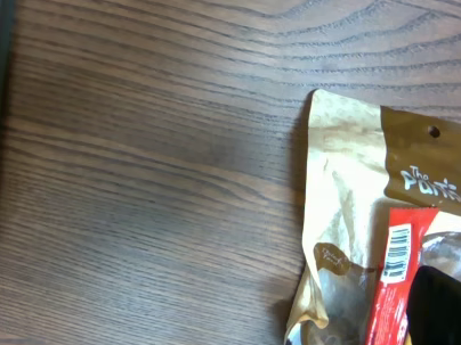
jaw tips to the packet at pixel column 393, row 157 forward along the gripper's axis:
12.3 centimetres.
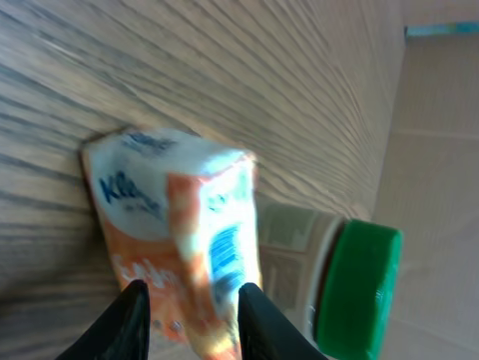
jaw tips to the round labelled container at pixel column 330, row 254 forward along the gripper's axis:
3.9 centimetres.
